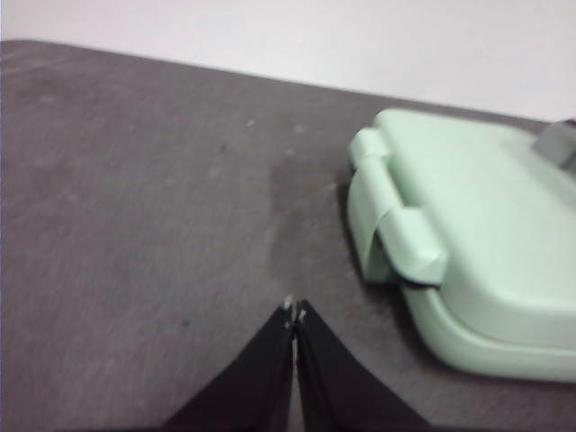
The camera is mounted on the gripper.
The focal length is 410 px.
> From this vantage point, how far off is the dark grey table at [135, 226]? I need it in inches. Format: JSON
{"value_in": 12.7}
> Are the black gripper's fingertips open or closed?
The gripper is closed, with its fingertips together.
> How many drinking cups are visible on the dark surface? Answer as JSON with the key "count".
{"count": 0}
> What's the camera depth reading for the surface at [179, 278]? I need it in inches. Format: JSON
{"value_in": 11.3}
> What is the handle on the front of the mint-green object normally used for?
It is normally gripped to lift or lower the lid.
